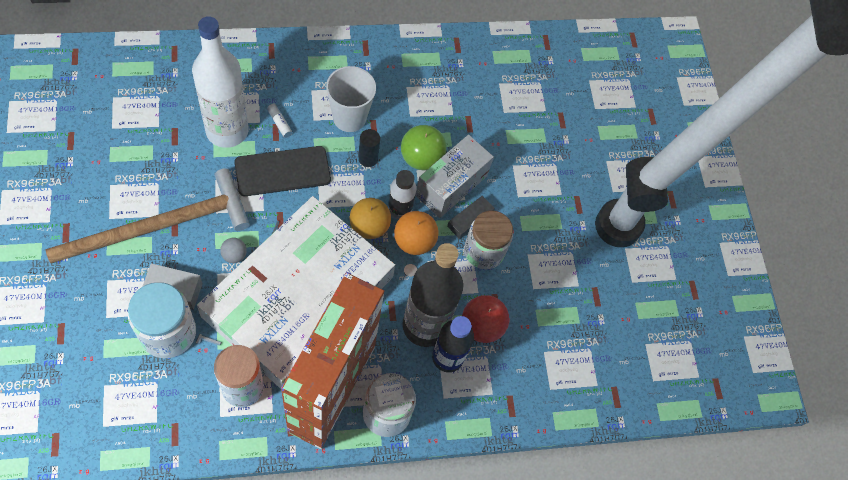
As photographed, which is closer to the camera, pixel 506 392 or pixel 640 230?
pixel 506 392

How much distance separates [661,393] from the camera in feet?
5.026

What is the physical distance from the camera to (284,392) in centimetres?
121.8

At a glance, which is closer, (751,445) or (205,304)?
(205,304)

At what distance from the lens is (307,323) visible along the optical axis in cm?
145.9

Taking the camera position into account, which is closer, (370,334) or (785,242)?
(370,334)

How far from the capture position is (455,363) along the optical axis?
4.806 ft

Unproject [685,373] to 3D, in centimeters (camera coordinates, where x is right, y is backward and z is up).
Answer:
(43.8, -155.1, -22.4)

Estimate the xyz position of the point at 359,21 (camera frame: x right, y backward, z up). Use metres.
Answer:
(-0.192, -2.754, 0.651)

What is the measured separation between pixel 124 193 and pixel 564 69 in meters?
0.845

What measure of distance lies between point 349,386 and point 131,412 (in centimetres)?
34.3

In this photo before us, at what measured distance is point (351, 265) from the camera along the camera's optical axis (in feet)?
4.946

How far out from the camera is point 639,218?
5.160 feet

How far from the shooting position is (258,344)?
4.716ft

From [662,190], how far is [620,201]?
0.101 m

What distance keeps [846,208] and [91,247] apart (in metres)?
2.099

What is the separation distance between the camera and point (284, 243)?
151.1cm
